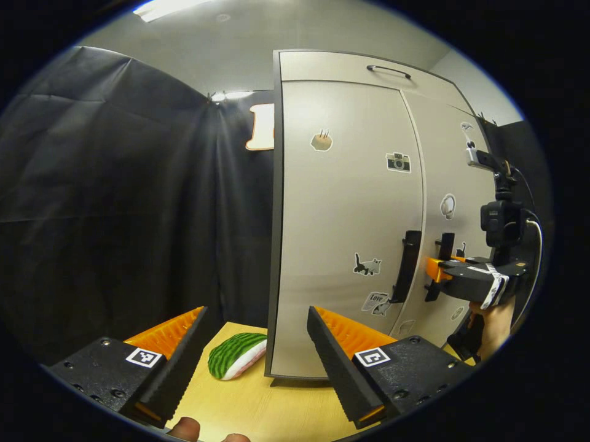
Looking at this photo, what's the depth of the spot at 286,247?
32.9cm
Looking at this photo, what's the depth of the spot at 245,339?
55.5cm
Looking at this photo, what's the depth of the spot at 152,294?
50.5cm
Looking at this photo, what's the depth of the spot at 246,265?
97.9cm
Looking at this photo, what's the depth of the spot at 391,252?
31.9cm
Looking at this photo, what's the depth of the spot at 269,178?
94.8cm
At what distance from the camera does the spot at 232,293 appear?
99.2cm
